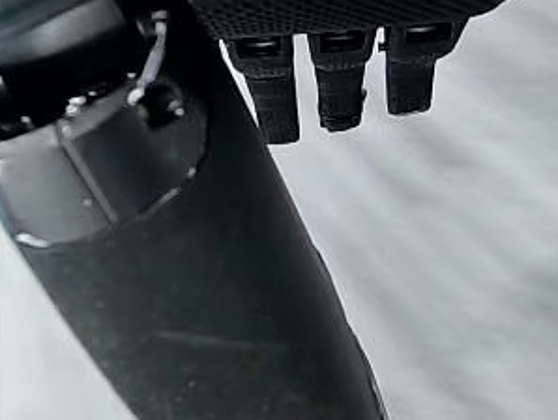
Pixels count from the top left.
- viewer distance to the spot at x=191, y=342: 2.9in
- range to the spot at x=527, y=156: 27.1in
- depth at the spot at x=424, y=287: 28.2in
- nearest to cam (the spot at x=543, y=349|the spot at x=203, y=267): the spot at x=203, y=267
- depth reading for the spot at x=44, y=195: 2.3in
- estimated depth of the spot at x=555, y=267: 24.7in
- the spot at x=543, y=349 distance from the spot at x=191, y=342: 24.5in
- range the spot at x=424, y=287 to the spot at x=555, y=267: 6.0in
